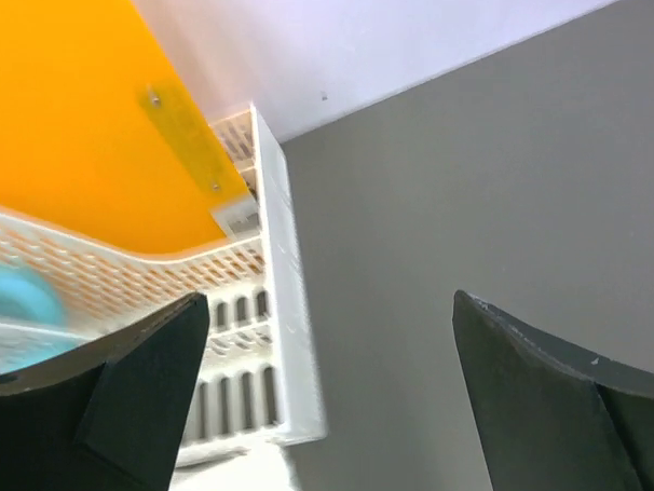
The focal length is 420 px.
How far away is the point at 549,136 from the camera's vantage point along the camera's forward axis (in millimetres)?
431

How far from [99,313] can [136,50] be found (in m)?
0.294

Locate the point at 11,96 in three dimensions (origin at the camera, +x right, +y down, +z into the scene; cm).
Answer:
(-22.0, -10.4, 29.0)

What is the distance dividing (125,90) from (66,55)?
40 millimetres

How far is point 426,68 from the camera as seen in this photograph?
1.653ft

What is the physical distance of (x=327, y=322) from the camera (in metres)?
0.415

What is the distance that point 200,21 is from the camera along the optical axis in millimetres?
388

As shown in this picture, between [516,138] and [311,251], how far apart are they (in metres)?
0.247

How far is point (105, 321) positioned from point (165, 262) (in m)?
0.149

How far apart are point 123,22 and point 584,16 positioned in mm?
494

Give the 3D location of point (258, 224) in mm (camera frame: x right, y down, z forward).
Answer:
(-66, -20, 408)

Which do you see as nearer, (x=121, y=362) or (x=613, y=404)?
(x=613, y=404)

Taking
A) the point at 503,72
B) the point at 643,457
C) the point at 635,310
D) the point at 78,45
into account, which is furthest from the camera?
the point at 503,72

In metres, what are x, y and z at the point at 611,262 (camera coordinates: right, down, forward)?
(0.246, 0.015, 0.362)

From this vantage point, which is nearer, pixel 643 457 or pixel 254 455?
pixel 643 457

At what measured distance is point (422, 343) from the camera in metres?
0.379

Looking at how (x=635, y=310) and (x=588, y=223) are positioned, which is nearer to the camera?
(x=635, y=310)

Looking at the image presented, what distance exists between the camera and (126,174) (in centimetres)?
34.3

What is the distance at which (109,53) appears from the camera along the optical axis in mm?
283

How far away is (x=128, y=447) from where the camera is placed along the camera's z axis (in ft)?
0.301

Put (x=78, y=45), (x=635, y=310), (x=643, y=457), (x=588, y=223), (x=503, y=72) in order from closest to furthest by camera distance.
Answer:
1. (x=643, y=457)
2. (x=78, y=45)
3. (x=635, y=310)
4. (x=588, y=223)
5. (x=503, y=72)

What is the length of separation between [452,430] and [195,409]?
242 millimetres

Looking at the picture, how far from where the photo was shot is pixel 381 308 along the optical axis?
40.5 cm
